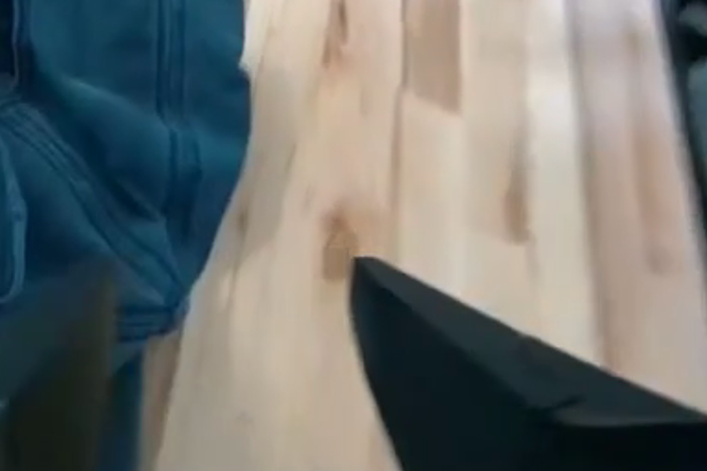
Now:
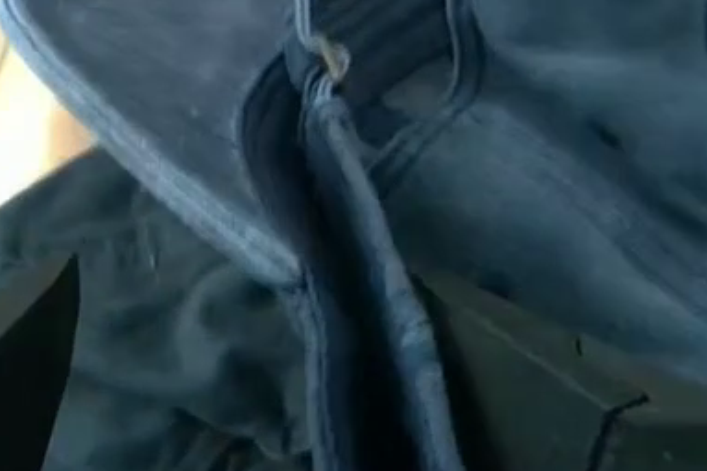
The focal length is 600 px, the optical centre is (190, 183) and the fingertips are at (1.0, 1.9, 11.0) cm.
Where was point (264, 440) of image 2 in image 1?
out of view
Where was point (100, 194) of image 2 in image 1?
out of view
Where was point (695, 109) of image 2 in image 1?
[142, 132]
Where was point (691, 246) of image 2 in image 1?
[123, 213]
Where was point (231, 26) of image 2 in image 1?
out of view
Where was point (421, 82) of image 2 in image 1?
out of view
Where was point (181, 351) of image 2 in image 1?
out of view
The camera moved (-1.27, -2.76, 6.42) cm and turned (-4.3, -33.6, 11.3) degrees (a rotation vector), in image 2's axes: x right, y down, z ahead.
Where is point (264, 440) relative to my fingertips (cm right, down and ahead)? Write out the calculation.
In image 1: out of view, so can't triangulate
Estimated depth ≈ 14.6 cm
Right of the camera = (x − centre x) × depth / focal length = (264 − 190) × 14.6 / 600 = 1.8 cm
Down from the camera = (y − centre y) × depth / focal length = (440 − 183) × 14.6 / 600 = 6.3 cm
From the fingertips = (right, down, depth) − fingertips = (1.8, 6.3, 14.6) − (1.0, 1.9, 11.0) = (0.8, 4.4, 3.6) cm
Between the fingers? no
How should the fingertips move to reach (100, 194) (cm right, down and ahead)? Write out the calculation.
In image 1: out of view, so can't triangulate
Estimated depth ≈ 18.5 cm
Right of the camera = (x − centre x) × depth / focal length = (100 − 190) × 18.5 / 600 = -2.8 cm
Down from the camera = (y − centre y) × depth / focal length = (194 − 183) × 18.5 / 600 = 0.3 cm
From the fingertips = (right, down, depth) − fingertips = (-2.8, 0.3, 18.5) − (1.0, 1.9, 11.0) = (-3.8, -1.6, 7.5) cm
Between the fingers? no
